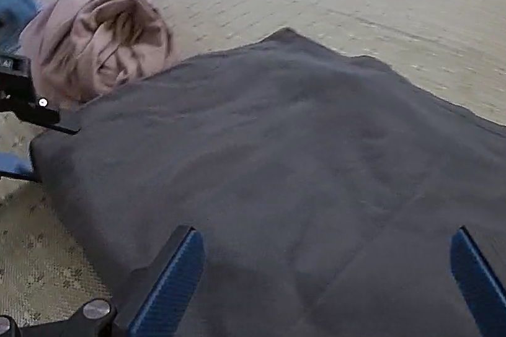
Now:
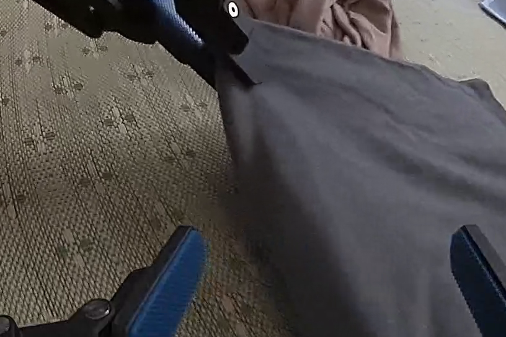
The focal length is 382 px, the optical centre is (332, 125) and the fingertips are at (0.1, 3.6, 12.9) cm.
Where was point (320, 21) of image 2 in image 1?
[98, 73]
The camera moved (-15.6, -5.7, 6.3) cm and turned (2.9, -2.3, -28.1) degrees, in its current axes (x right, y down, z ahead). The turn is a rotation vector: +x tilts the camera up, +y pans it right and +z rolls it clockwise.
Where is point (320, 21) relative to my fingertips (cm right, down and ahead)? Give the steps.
Match in image 1: (98, 73)
Lens distortion: too large to triangulate
Depth ≈ 26.4 cm
Right of the camera = (x - centre x) × depth / focal length = (320 - 332) × 26.4 / 382 = -0.8 cm
Down from the camera = (y - centre y) × depth / focal length = (21 - 125) × 26.4 / 382 = -7.2 cm
From the fingertips = (right, down, depth) - fingertips = (-0.8, -7.2, 26.4) - (0.1, 3.6, 12.9) = (-0.9, -10.8, 13.5) cm
Between the fingers? no
